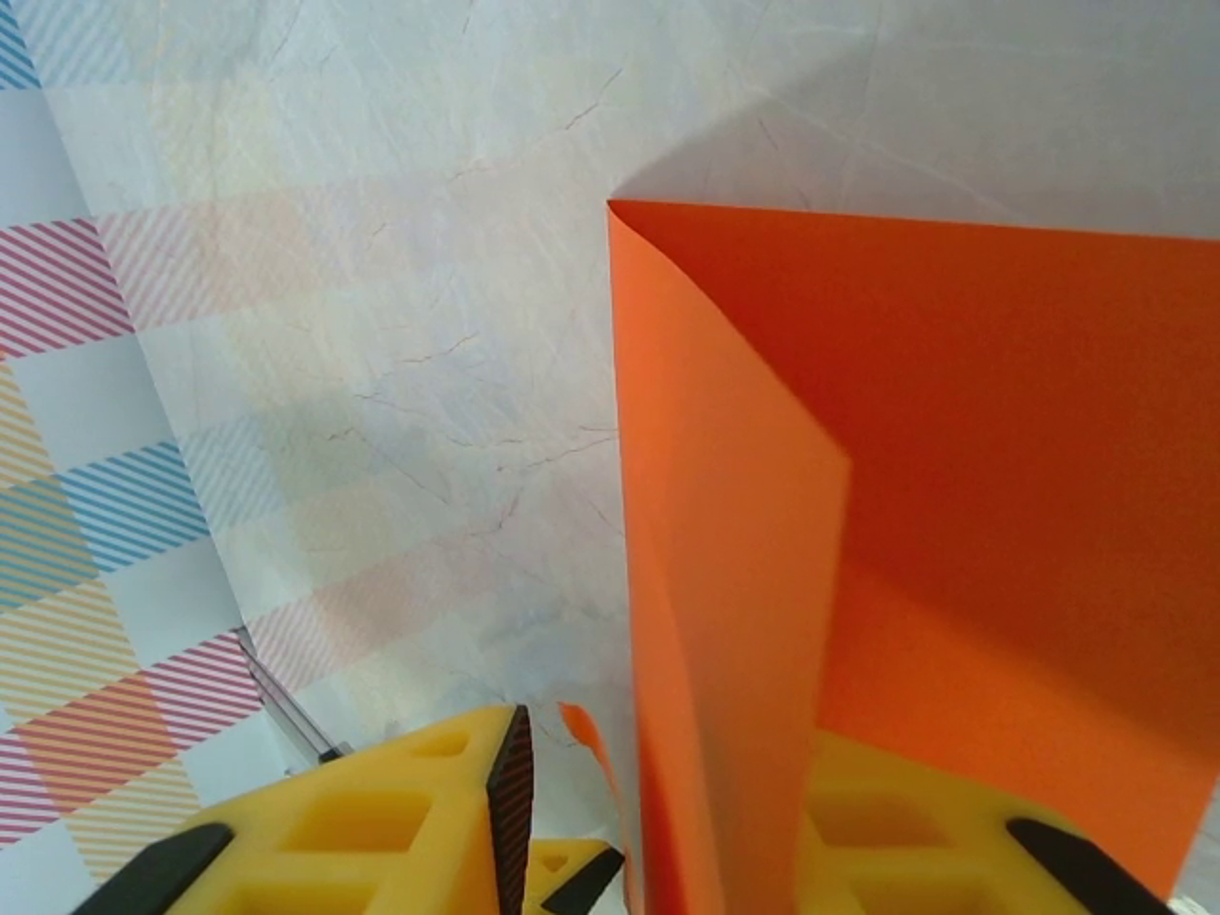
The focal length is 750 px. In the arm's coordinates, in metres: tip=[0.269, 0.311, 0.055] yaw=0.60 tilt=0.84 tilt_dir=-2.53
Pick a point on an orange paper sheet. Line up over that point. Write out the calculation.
Orange paper sheet: at (997, 610)
Spot straight below the gripper: (821, 592)
Offset right in the image ≈ 0.026 m
Offset up in the image ≈ 0.013 m, ignoring height (the point only appears below the landing spot because of the viewpoint)
Image right, in the arm's axes = (cos(yaw), sin(yaw)) = (cos(0.60), sin(0.60)) = (0.825, 0.565)
Image up, in the arm's axes = (-sin(yaw), cos(yaw)) = (-0.565, 0.825)
Move = offset right × image right + offset up × image up = 0.026 × (0.825, 0.565) + 0.013 × (-0.565, 0.825) = (0.014, 0.025) m
Target = tip + move = (0.269, 0.311) + (0.014, 0.025) = (0.283, 0.336) m
Distance to move = √(0.014² + 0.025²) = 0.029 m
Lined up to begin with (within 0.02 m)? 0.029 ≥ 0.02, so no
